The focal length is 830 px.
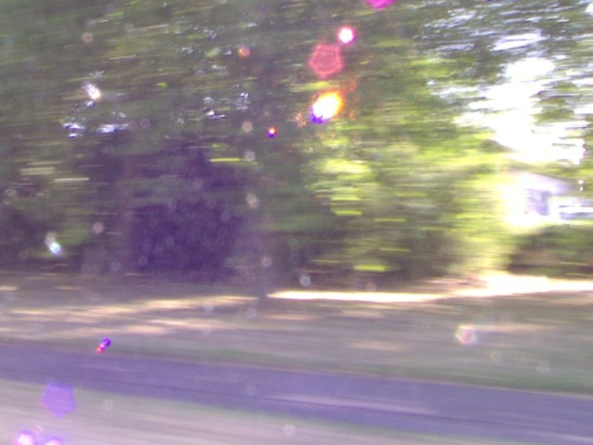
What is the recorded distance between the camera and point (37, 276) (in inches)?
1124

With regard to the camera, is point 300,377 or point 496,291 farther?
point 496,291

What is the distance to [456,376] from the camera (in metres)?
9.34

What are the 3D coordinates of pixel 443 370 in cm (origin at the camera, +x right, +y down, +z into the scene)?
(163, 161, 969)

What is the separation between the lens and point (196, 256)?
29699 millimetres

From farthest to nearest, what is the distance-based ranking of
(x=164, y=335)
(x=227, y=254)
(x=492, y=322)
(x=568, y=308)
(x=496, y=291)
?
1. (x=227, y=254)
2. (x=496, y=291)
3. (x=568, y=308)
4. (x=492, y=322)
5. (x=164, y=335)

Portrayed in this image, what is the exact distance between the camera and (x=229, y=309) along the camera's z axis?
51.4ft

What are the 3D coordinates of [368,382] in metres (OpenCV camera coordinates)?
(0.75, 1.66, 9.14)

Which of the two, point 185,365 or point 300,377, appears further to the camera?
point 185,365

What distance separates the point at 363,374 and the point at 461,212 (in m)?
17.7

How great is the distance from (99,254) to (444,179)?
603 inches

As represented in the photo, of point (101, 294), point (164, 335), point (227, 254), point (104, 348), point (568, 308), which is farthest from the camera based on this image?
point (227, 254)

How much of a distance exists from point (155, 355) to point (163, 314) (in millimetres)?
4939

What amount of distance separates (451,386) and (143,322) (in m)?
6.57

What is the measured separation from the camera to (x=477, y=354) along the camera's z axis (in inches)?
426

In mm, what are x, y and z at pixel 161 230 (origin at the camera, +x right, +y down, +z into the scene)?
(-4992, 280, 29896)

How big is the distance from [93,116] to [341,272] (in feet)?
49.6

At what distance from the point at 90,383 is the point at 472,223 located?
17.8 m

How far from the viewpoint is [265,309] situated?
15242 millimetres

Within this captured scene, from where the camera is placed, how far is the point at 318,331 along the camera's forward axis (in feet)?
41.4

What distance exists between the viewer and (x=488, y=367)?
9850 millimetres

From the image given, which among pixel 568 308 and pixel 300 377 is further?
pixel 568 308

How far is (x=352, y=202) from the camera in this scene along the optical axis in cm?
2035
